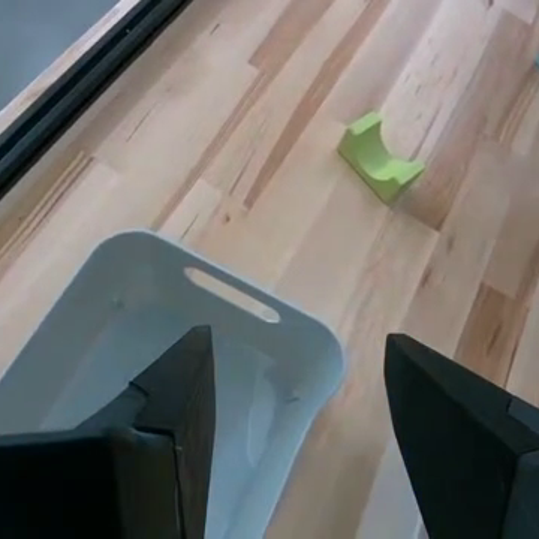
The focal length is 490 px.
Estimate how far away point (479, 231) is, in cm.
39.2
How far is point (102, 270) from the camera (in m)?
0.251
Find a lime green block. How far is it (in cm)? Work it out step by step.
Pixel: (390, 172)
Opposite edges: (352, 126), (406, 186)
Size in the image = sqrt((406 - 352)^2 + (186 - 126)^2) = 81 px
Real size ≈ 6.1 cm
Depth = focal length * real size / size in the image = 490 * 6.1 / 81 = 36.9 cm
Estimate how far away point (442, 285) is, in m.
0.366
